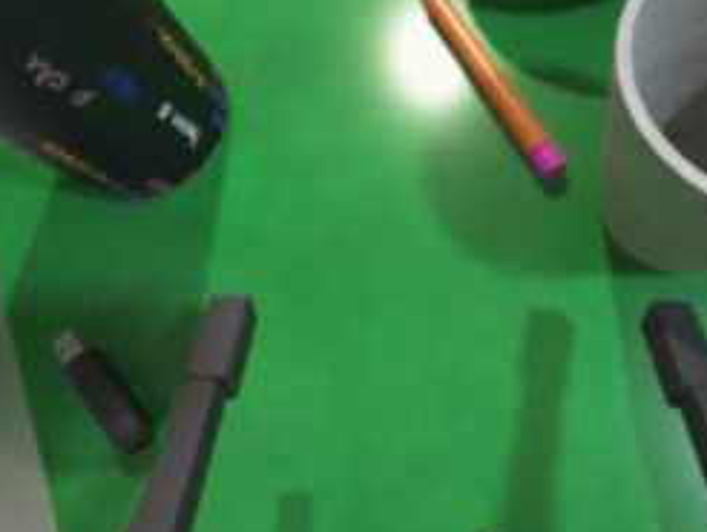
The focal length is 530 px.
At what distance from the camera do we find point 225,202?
0.219 m

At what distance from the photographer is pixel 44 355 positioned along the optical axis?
221 millimetres

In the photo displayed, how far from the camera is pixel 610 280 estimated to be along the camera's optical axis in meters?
0.175

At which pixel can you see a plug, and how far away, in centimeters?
(104, 392), 19.7 centimeters

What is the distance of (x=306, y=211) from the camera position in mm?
209

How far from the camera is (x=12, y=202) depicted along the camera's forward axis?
0.800ft

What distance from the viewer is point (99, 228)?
230mm

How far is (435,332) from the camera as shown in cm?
18.6

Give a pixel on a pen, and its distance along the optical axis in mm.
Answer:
(492,81), 193 mm

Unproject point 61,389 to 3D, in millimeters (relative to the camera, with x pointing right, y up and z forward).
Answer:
(-106, -44, 215)

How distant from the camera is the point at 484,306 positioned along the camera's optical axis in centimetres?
18.4
